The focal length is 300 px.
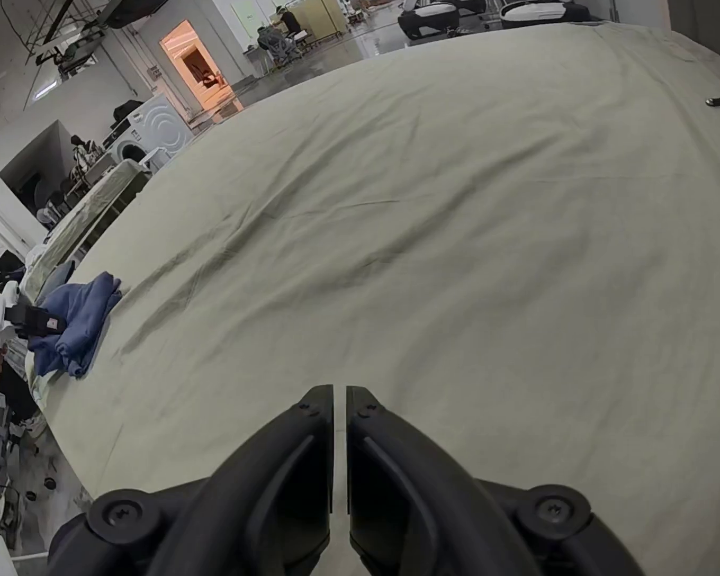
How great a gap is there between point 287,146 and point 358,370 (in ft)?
1.434

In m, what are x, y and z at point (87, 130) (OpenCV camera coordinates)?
(-5.966, -3.370, 4.118)

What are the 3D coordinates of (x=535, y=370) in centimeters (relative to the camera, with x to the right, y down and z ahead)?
(9.8, 4.7, 14.8)

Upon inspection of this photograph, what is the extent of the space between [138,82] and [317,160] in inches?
326.68

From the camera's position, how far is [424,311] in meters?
0.198

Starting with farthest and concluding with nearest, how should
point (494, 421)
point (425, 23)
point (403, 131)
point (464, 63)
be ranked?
point (425, 23) → point (464, 63) → point (403, 131) → point (494, 421)

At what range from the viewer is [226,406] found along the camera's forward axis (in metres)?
0.204

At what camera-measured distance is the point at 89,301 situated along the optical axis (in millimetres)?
364

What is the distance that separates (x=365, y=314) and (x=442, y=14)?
3.844 metres

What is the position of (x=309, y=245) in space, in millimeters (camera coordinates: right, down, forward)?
(-48, -40, 282)

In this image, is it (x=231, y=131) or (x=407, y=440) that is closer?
(x=407, y=440)

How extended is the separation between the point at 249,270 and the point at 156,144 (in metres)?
2.742

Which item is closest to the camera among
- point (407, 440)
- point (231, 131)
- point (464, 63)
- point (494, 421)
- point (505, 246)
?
point (407, 440)

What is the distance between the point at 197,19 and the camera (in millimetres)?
4268

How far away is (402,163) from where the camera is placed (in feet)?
1.027

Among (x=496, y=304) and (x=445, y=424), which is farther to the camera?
(x=496, y=304)

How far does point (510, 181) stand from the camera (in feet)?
0.779

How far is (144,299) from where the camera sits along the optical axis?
345 millimetres

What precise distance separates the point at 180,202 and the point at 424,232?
0.541 meters

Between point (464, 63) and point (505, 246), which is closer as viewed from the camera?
point (505, 246)

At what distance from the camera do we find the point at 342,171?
34.7cm

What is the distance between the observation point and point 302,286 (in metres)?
0.253

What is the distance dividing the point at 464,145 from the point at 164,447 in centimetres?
41.3
